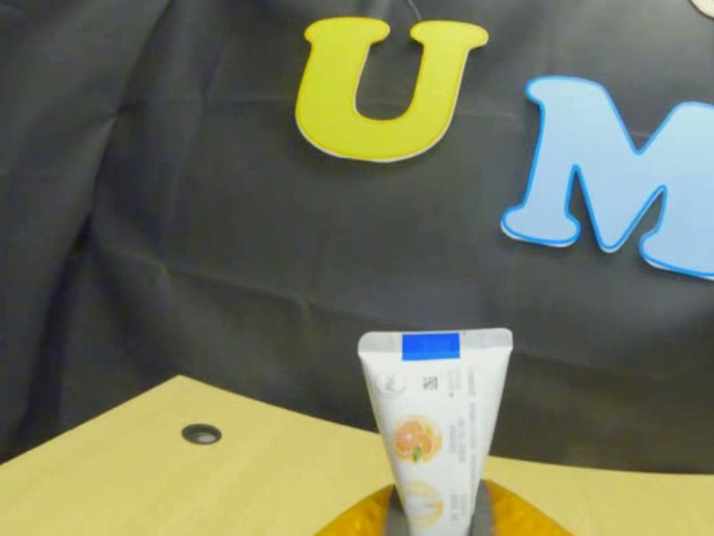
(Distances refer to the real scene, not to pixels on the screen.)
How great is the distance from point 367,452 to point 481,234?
0.40 m

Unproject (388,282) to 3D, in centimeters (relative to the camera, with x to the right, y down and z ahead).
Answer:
(4.6, 2.5, 65.3)

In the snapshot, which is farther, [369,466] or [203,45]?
[203,45]

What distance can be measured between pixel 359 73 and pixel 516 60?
25.1cm

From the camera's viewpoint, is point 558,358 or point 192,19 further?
point 192,19

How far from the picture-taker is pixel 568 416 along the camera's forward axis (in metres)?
0.58

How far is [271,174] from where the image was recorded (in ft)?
2.32

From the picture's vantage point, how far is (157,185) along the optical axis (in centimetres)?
78.2

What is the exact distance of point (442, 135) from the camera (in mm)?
615

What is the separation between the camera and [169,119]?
774 mm

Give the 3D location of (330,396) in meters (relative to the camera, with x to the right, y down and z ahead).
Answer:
(-0.050, 0.237, 0.684)

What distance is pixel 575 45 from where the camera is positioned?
1.757 ft

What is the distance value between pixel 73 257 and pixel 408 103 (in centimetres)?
81.1

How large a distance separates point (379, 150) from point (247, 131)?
25.2 centimetres

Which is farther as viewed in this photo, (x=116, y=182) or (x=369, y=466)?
(x=116, y=182)

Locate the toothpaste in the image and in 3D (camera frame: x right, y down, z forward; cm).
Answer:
[439, 436], at (1.8, 4.5, 9.3)

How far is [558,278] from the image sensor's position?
0.59 m

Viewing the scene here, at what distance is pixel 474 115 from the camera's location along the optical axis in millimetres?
610
